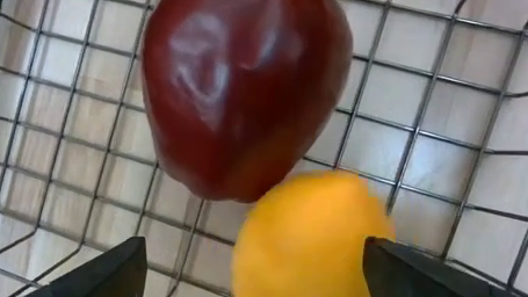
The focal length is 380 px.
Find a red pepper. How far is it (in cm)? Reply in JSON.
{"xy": [246, 51], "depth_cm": 11.3}
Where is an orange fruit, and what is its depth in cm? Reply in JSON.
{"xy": [301, 291], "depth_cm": 12.5}
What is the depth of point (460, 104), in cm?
16.5
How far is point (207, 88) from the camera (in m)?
0.116
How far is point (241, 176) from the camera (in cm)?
13.1
